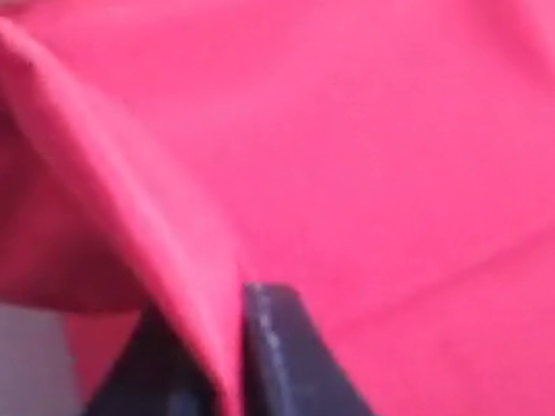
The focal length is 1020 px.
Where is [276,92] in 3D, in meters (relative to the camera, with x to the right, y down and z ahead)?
(0.000, -0.038, 0.333)

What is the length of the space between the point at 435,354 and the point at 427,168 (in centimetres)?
6.0

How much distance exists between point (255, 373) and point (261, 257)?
20.8 centimetres

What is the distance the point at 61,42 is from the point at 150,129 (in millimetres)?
46

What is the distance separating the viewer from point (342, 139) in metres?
0.326

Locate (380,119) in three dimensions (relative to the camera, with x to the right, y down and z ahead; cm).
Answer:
(3.3, -2.9, 33.0)

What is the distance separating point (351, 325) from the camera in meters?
0.297

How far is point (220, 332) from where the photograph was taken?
10.5cm

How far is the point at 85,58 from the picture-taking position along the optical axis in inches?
13.10

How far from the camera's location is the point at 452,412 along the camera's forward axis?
0.287 meters

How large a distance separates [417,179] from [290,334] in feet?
0.723

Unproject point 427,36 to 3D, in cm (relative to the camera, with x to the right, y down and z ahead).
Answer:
(5.1, -5.9, 34.8)

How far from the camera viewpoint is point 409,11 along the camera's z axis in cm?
35.3

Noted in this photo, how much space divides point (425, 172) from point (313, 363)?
22.8 cm

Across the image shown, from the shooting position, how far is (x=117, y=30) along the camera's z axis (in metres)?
0.339

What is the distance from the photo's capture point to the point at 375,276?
0.998 feet

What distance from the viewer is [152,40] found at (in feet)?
1.109
